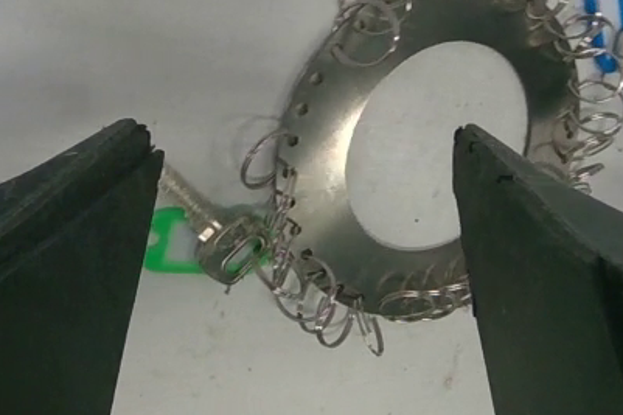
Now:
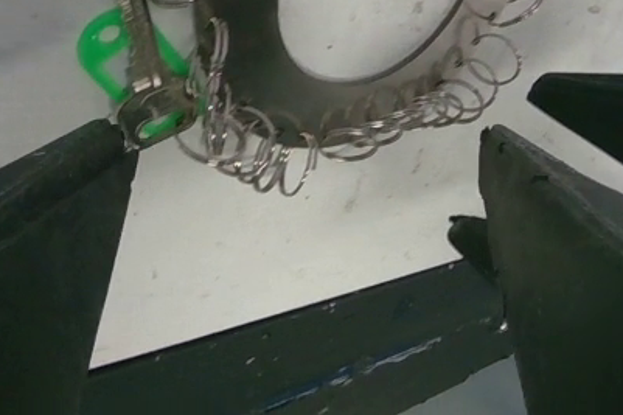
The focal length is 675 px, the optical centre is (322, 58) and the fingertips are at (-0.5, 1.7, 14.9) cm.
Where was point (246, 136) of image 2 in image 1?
[308, 285]
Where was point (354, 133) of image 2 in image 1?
[412, 296]
